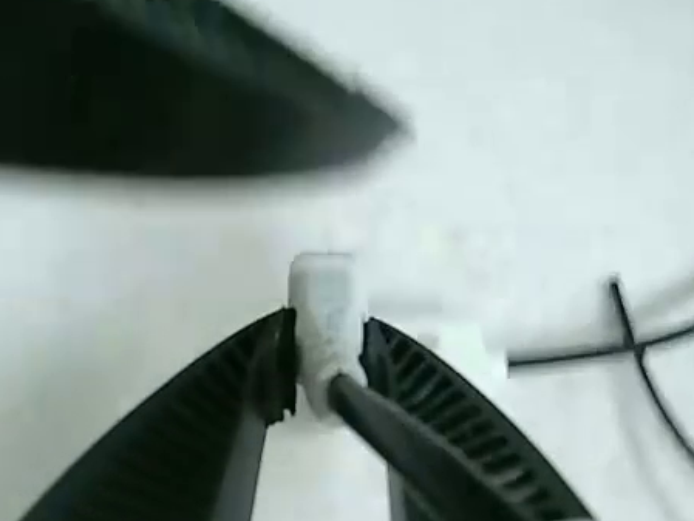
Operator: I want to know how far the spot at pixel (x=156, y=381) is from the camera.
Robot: Roughly 7.3 inches.
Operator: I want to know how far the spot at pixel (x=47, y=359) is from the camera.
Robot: Roughly 7.2 inches.
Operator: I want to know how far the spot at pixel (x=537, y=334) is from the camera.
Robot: Roughly 8.4 inches.
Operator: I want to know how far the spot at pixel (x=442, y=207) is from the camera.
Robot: Roughly 9.1 inches.
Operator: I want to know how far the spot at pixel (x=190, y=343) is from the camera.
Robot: Roughly 7.6 inches.
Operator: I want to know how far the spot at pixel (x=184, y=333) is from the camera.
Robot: Roughly 7.6 inches.
